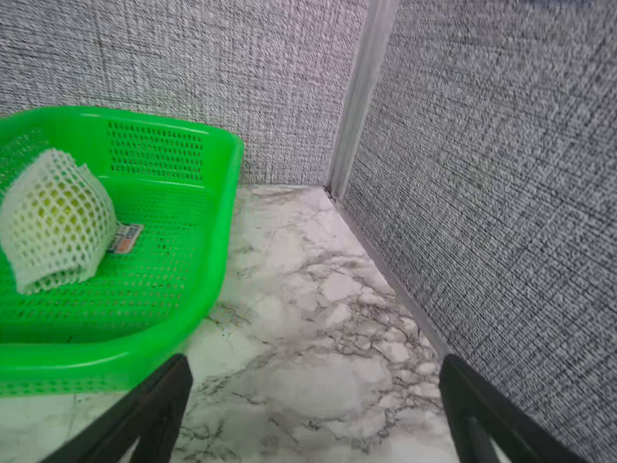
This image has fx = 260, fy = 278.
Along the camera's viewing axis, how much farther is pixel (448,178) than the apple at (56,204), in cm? I'd say 9.0 centimeters.
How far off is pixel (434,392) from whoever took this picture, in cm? It's roughly 25.2 centimeters from the lens.
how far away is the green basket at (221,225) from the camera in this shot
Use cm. The camera is 23.2 centimeters from the green basket at (221,225).
